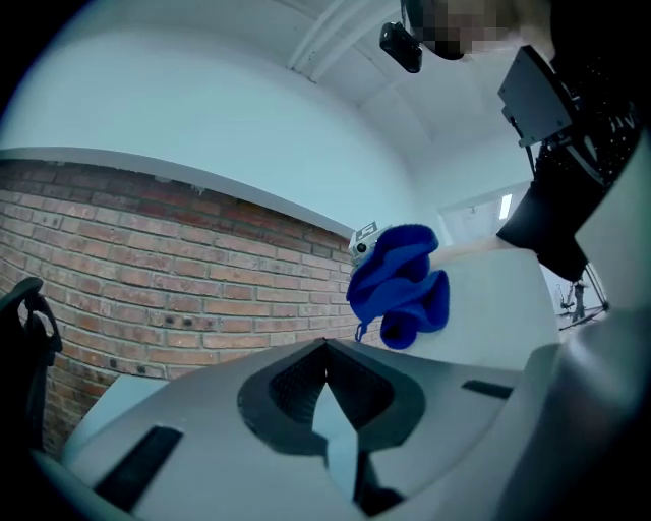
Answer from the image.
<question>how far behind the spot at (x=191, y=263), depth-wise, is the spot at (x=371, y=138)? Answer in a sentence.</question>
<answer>The gap is 83.8 cm.</answer>
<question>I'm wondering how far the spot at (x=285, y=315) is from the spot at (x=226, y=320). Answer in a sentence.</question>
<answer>I'd say 23.2 cm.</answer>
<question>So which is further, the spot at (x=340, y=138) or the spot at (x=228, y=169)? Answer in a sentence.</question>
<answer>I'd go with the spot at (x=340, y=138).</answer>
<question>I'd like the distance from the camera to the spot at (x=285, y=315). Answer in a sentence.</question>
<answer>I'd estimate 61.2 cm.</answer>
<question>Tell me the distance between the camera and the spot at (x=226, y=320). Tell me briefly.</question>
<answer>47.1 cm or so.</answer>
